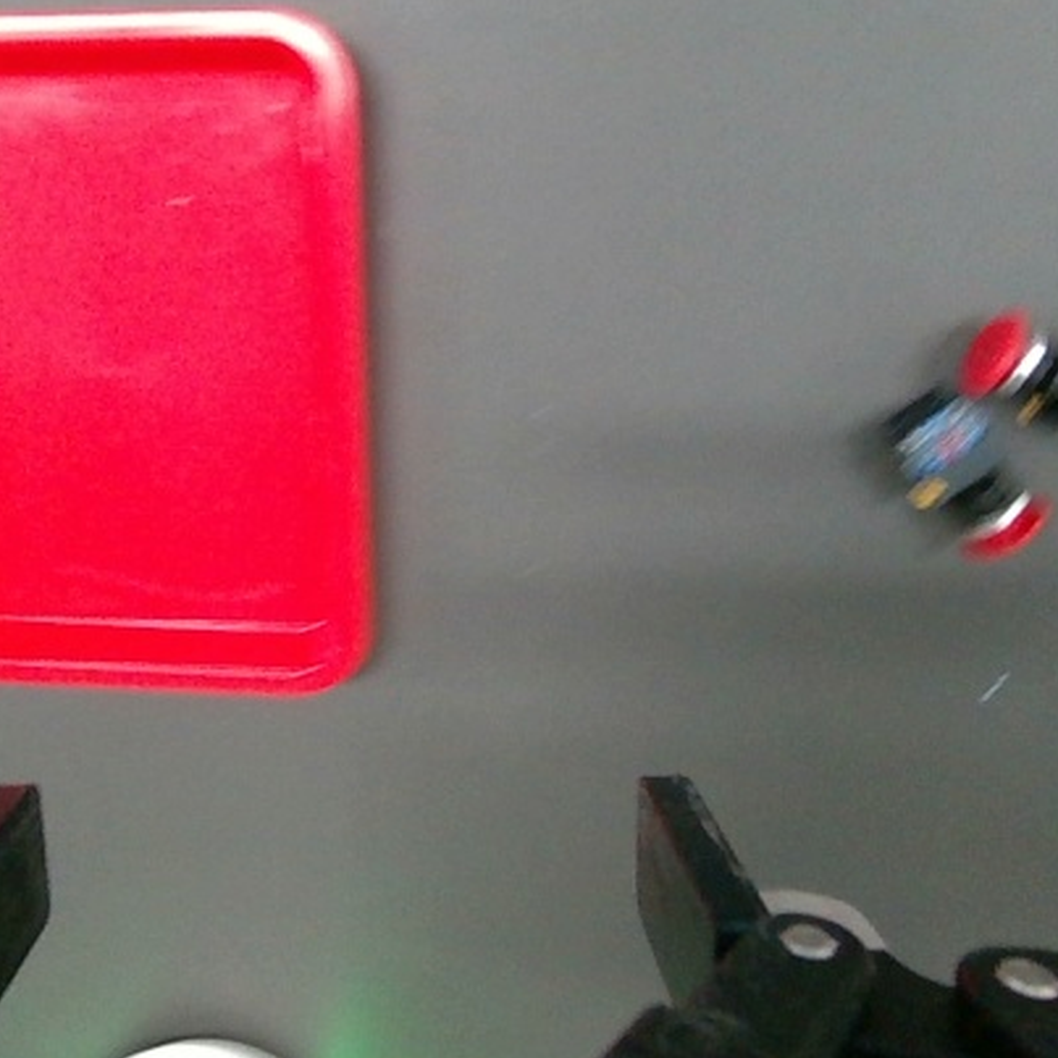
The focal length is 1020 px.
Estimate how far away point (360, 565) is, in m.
0.517
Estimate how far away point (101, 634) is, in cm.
55.7
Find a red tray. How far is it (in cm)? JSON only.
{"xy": [82, 221], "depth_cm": 49.5}
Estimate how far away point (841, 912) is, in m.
0.569
